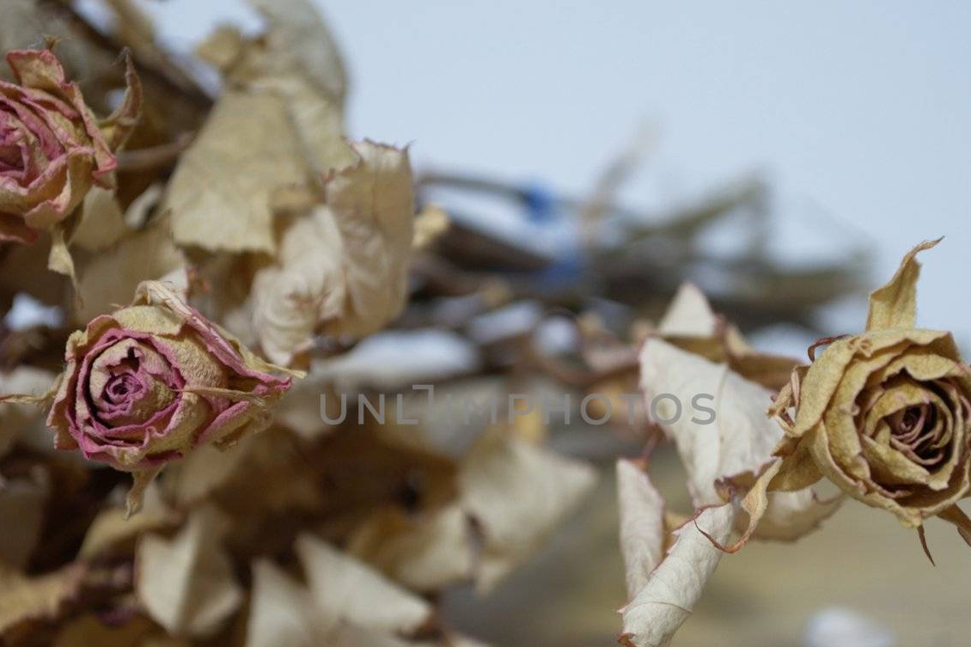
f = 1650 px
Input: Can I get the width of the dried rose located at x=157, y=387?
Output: ~3.2 cm
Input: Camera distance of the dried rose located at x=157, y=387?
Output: ~22.3 cm
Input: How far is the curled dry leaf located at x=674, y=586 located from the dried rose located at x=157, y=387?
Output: ~7.6 cm
